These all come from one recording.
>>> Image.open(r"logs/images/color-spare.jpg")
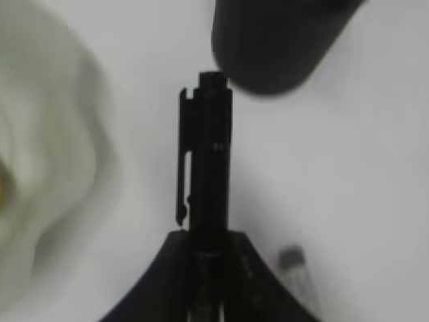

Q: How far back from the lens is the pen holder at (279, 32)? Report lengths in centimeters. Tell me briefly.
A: Approximately 19.6 cm.
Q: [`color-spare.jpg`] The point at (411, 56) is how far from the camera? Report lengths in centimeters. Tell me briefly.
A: Maybe 28.6 cm.
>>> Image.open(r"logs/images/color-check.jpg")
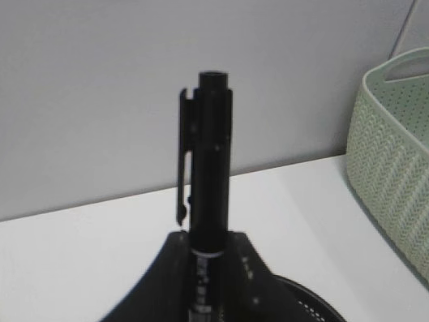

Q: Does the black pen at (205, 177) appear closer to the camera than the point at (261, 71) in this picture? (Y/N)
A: Y
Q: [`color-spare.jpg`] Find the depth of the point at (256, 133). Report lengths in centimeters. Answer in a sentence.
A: The point at (256, 133) sits about 27.0 cm away.
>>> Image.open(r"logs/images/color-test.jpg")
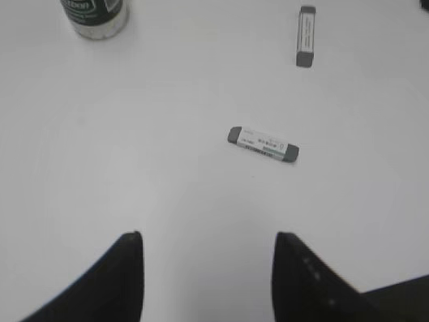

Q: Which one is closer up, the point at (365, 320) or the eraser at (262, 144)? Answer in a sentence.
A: That's the point at (365, 320).
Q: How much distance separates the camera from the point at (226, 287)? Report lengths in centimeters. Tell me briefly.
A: Around 33.3 cm.
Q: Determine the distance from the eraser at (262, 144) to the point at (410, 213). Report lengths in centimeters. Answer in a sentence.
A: I get 14.0 cm.
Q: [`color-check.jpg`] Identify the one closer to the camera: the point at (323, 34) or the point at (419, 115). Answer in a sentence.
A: I'd say the point at (323, 34).
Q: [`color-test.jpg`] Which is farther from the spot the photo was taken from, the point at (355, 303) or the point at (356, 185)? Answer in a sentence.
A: The more distant is the point at (356, 185).
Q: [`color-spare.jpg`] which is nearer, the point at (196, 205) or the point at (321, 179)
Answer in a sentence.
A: The point at (196, 205) is closer.
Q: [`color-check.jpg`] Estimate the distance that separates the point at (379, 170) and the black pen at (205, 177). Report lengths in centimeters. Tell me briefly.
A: Approximately 22.6 cm.
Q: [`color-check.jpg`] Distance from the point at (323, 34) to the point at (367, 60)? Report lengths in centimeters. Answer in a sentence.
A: My estimate is 5.5 cm.
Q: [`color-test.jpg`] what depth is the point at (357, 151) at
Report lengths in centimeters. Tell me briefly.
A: 37.7 cm.
